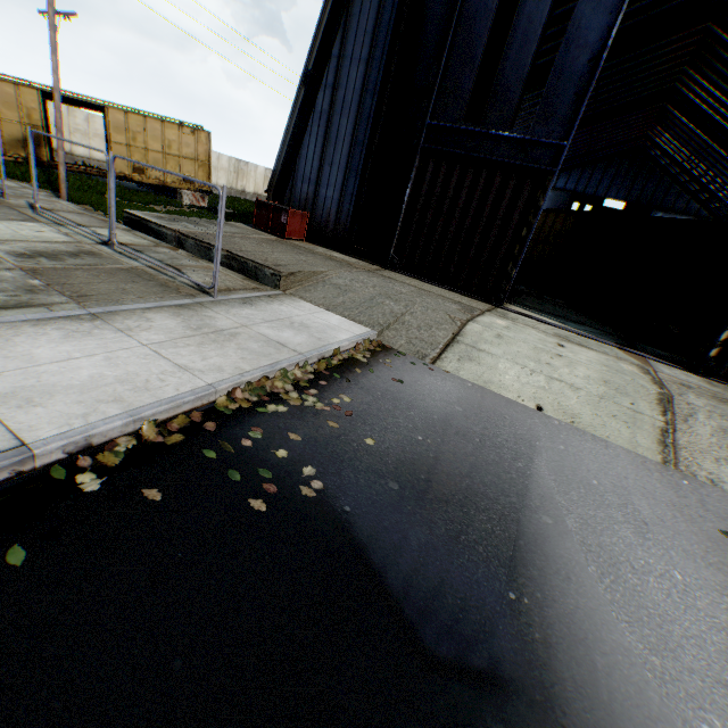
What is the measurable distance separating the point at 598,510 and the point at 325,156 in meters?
15.1

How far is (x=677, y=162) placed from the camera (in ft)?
132

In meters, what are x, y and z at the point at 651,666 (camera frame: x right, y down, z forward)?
(2.30, 2.42, 2.91)

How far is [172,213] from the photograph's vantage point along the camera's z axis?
1738 centimetres

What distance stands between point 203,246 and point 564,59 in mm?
11590

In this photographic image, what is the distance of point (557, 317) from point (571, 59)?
25.9 ft

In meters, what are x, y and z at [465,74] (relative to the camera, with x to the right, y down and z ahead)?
(3.24, -9.22, 11.59)

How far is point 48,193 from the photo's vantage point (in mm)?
13758

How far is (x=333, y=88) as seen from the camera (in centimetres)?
1395

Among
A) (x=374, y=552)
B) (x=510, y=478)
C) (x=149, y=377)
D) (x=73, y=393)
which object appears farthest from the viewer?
(x=510, y=478)

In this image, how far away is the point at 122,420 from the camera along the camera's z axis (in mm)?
3668

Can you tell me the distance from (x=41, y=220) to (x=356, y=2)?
12616 mm

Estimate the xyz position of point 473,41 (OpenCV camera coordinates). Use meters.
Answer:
(3.40, -10.00, 11.29)

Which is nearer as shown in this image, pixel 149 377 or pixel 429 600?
pixel 429 600

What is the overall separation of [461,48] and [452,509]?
45.7 ft

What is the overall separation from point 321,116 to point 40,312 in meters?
13.3

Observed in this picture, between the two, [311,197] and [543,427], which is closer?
[543,427]

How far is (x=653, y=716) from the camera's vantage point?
2.58 m

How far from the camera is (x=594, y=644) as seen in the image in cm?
296

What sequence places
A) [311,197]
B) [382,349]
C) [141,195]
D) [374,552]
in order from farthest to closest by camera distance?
[141,195], [311,197], [382,349], [374,552]

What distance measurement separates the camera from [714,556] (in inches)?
172

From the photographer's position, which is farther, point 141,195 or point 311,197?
point 141,195

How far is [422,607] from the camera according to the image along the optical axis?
113 inches
